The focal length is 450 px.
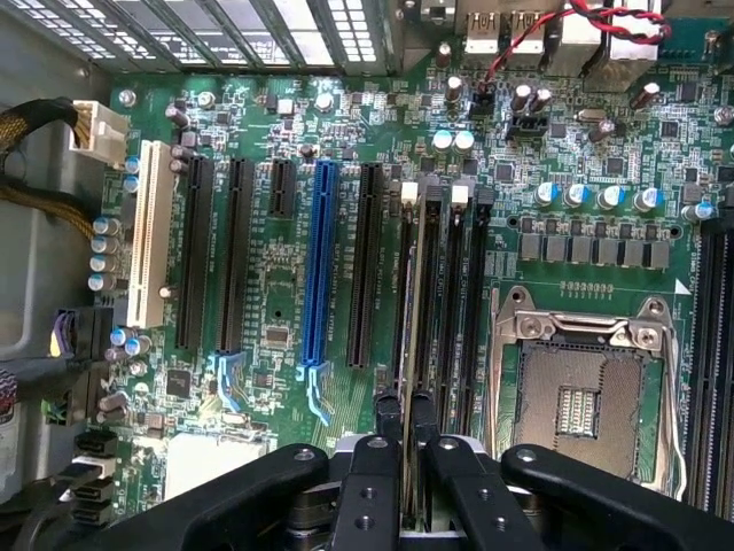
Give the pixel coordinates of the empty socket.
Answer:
(579, 402)

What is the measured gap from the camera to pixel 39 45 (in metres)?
0.191

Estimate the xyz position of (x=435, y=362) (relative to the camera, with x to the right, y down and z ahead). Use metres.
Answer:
(0.030, 0.036, 0.198)

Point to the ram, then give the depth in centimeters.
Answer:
(427, 323), 19.8 centimeters

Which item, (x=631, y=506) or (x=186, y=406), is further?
(x=186, y=406)

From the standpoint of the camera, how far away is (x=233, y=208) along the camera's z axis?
20.5cm

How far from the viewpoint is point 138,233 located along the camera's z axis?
20.4 cm

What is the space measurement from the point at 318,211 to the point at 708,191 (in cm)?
16.5

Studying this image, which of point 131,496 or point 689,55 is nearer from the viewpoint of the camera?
point 689,55

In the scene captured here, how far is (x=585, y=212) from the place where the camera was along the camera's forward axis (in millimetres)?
193

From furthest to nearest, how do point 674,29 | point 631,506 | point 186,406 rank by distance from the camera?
1. point 186,406
2. point 674,29
3. point 631,506

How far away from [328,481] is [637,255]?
6.17 inches

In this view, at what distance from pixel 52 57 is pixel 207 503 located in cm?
21.2

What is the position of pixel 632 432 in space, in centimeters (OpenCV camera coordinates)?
(11.2, 6.4, 18.8)

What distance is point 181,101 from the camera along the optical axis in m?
0.218

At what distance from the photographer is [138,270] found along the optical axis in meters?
0.204

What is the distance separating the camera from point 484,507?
8.0 cm

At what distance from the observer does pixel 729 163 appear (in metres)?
0.186

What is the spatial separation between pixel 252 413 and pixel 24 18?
0.622 ft
